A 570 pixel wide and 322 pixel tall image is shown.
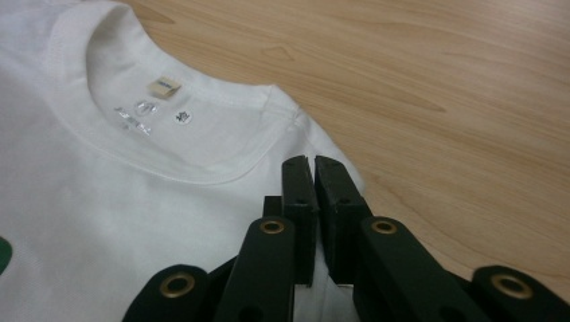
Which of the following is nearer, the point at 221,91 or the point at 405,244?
the point at 405,244

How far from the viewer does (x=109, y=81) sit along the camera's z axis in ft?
0.517

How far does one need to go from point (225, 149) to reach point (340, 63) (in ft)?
0.304

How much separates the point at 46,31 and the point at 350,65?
0.178 m

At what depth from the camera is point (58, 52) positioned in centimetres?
15.8

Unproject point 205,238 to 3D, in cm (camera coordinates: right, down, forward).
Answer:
(-2.7, 2.6, 9.8)

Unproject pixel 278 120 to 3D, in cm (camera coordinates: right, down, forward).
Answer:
(-0.2, -1.9, 13.3)

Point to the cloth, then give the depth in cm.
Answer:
(101,201), 10.8 cm

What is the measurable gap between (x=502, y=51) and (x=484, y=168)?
0.303ft

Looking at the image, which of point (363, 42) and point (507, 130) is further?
point (363, 42)

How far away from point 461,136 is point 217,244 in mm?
137

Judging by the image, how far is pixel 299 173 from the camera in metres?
0.094

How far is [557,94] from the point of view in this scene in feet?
0.556

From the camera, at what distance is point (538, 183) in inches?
5.62

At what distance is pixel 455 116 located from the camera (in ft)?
0.525

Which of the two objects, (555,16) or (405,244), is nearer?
(405,244)

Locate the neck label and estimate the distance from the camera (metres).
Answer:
(163, 86), 0.159 metres

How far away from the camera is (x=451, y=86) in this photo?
170 mm

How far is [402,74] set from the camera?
6.83 inches
